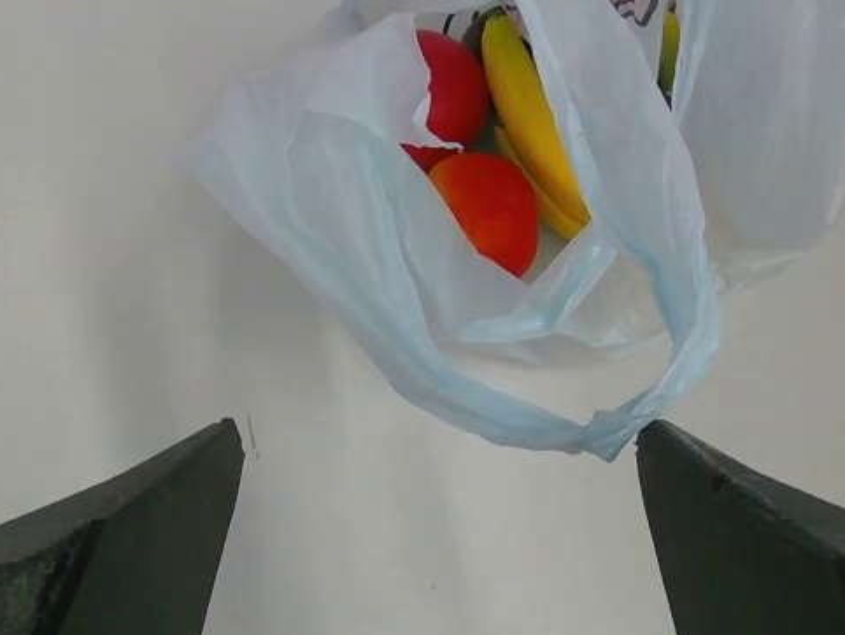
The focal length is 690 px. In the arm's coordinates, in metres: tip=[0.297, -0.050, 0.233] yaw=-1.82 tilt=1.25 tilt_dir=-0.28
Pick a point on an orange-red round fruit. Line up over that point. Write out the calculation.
Orange-red round fruit: pixel (489, 209)
Spot straight below the gripper: (405, 545)
Offset right in the picture ≈ 0.040 m
Offset up in the picture ≈ 0.163 m
Picture right, in the arm's axes = (cos(yaw), sin(yaw)) = (cos(-1.82), sin(-1.82)) = (-0.247, -0.969)
Picture up, in the arm's axes = (-sin(yaw), cos(yaw)) = (0.969, -0.247)
Move = offset right × picture right + offset up × picture up = 0.040 × (-0.247, -0.969) + 0.163 × (0.969, -0.247) = (0.148, -0.079) m
New position = tip + move = (0.297, -0.050) + (0.148, -0.079) = (0.445, -0.129) m
Length of the move = √(0.148² + (-0.079)²) = 0.168 m
Lined up already (within 0.02 m)? 0.168 ≥ 0.02, so no
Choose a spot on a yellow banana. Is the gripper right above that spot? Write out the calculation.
Yellow banana: pixel (530, 106)
Spot straight below the gripper: (405, 545)
Offset right in the picture ≈ 0.060 m
Offset up in the picture ≈ 0.214 m
Picture right, in the arm's axes = (cos(yaw), sin(yaw)) = (cos(-1.82), sin(-1.82)) = (-0.247, -0.969)
Picture up, in the arm's axes = (-sin(yaw), cos(yaw)) = (0.969, -0.247)
Move = offset right × picture right + offset up × picture up = 0.060 × (-0.247, -0.969) + 0.214 × (0.969, -0.247) = (0.193, -0.111) m
New position = tip + move = (0.297, -0.050) + (0.193, -0.111) = (0.490, -0.161) m
Length of the move = √(0.193² + (-0.111)²) = 0.223 m
Lined up (within 0.02 m)? 0.223 ≥ 0.02, so no
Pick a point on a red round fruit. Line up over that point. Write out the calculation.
Red round fruit: pixel (454, 86)
Spot straight below the gripper: (405, 545)
Offset right in the picture ≈ 0.023 m
Offset up in the picture ≈ 0.239 m
Picture right, in the arm's axes = (cos(yaw), sin(yaw)) = (cos(-1.82), sin(-1.82)) = (-0.247, -0.969)
Picture up, in the arm's axes = (-sin(yaw), cos(yaw)) = (0.969, -0.247)
Move = offset right × picture right + offset up × picture up = 0.023 × (-0.247, -0.969) + 0.239 × (0.969, -0.247) = (0.226, -0.081) m
New position = tip + move = (0.297, -0.050) + (0.226, -0.081) = (0.523, -0.131) m
Length of the move = √(0.226² + (-0.081)²) = 0.240 m
Lined up already (within 0.02 m)? 0.240 ≥ 0.02, so no
